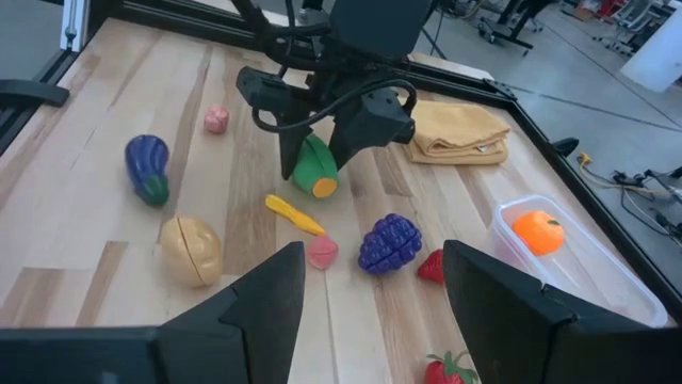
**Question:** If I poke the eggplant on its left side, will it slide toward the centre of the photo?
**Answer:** yes

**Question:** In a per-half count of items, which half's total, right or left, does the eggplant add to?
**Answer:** left

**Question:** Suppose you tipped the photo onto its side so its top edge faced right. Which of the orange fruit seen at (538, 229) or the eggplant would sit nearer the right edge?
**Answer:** the eggplant

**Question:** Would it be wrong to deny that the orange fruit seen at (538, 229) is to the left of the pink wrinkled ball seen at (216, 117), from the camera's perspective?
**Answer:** no

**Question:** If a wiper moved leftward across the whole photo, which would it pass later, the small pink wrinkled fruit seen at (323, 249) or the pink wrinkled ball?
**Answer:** the pink wrinkled ball

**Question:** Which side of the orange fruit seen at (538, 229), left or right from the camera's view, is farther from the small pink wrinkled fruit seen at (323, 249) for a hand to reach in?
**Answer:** right

